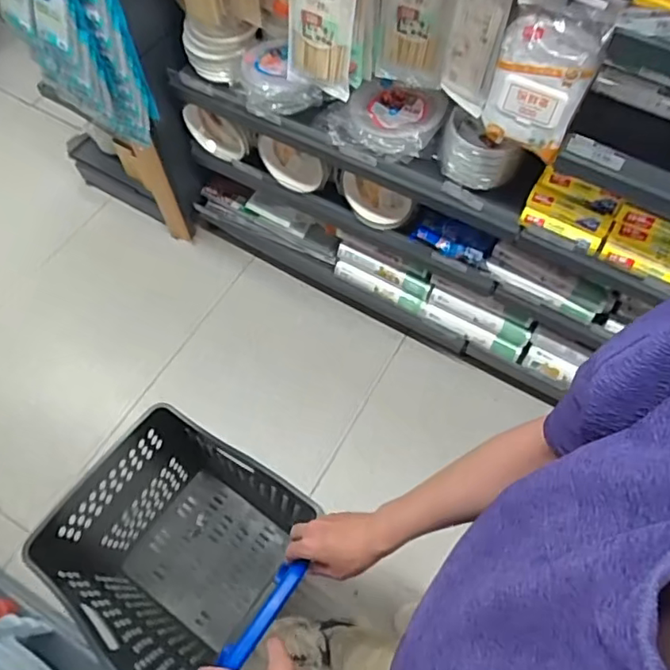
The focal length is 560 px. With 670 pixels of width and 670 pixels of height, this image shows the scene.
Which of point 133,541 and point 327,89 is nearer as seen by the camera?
point 327,89

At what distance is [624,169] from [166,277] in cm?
153.8

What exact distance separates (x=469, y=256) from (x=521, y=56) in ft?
1.954

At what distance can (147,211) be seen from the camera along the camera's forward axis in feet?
6.712

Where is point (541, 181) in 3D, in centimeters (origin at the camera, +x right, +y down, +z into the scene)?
(44.1, -32.7, 117.3)

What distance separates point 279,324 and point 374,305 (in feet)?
1.083

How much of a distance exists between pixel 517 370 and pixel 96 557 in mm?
1214

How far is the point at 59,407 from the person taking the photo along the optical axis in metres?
1.884

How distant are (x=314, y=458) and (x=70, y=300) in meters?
0.983

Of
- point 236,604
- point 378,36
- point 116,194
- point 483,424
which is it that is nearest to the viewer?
point 378,36

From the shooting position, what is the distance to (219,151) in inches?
67.55

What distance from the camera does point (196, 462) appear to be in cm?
150.5

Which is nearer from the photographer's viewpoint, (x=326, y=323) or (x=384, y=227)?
(x=384, y=227)

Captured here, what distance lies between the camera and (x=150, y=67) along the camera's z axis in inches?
55.08

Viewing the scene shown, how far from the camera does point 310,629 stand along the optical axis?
138.2 cm

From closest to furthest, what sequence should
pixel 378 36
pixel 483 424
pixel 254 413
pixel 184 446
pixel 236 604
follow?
pixel 378 36, pixel 184 446, pixel 236 604, pixel 483 424, pixel 254 413

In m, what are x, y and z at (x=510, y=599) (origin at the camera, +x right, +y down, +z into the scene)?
(0.107, 0.162, 0.347)

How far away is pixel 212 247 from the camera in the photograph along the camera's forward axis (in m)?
2.050

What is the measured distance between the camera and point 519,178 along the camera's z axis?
3.882 feet

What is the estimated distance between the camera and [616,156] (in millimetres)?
974

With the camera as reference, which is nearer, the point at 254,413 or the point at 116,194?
the point at 254,413

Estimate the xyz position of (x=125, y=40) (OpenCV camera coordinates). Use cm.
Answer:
(-47.4, -67.0, 127.5)

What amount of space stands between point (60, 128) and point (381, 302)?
1566 millimetres
